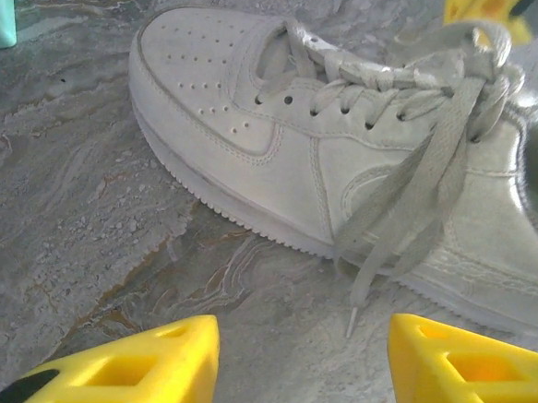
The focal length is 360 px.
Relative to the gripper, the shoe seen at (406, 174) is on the right.
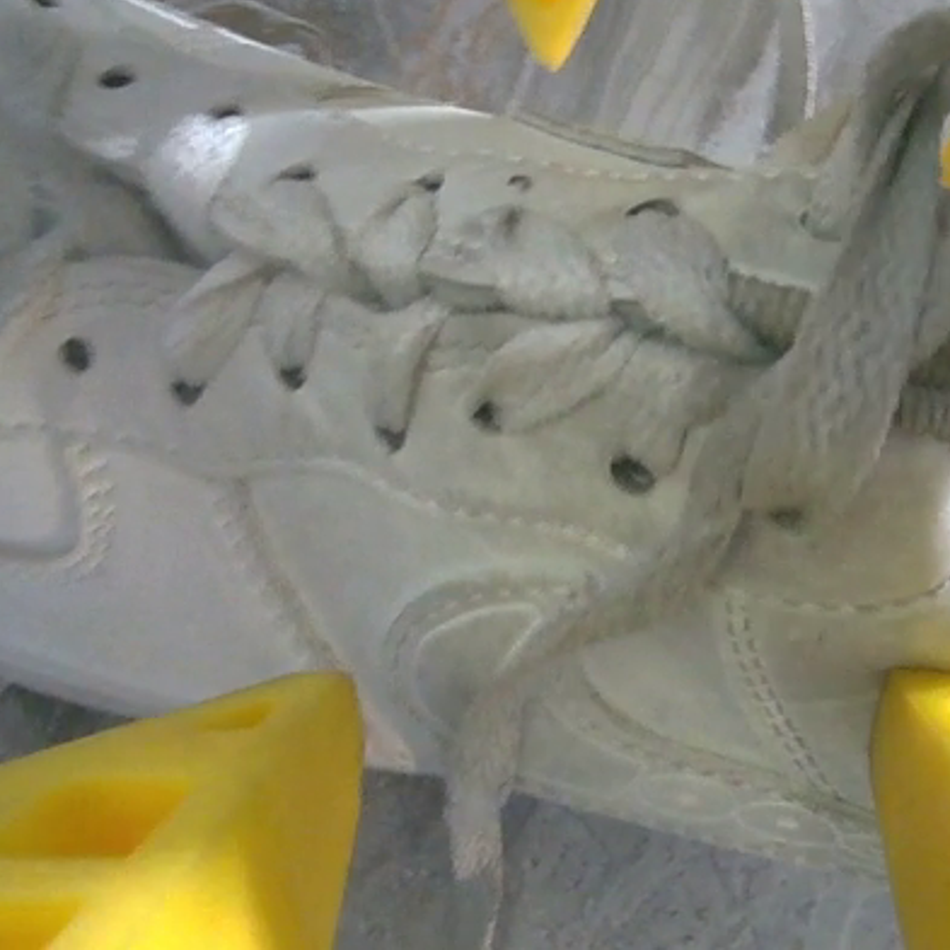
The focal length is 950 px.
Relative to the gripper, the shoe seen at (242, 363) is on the left.
